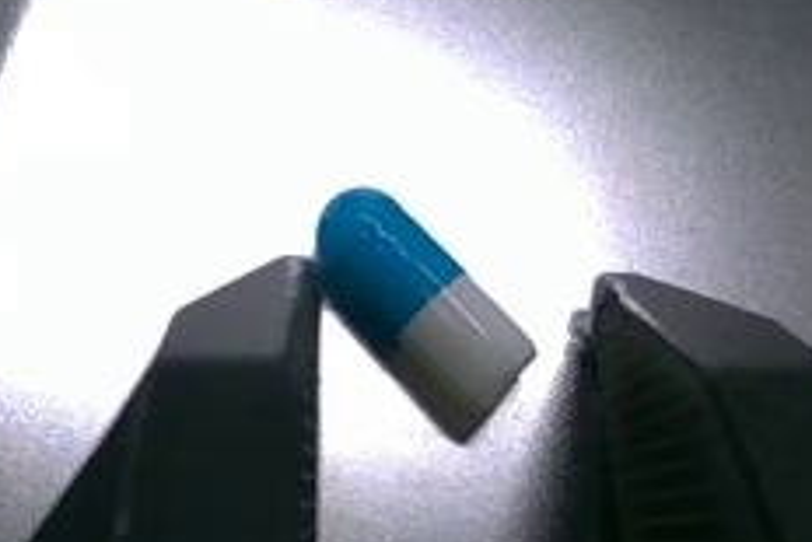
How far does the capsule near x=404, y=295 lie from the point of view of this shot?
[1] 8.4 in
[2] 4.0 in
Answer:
2
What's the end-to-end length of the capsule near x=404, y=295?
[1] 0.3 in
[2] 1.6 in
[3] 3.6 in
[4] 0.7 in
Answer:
4
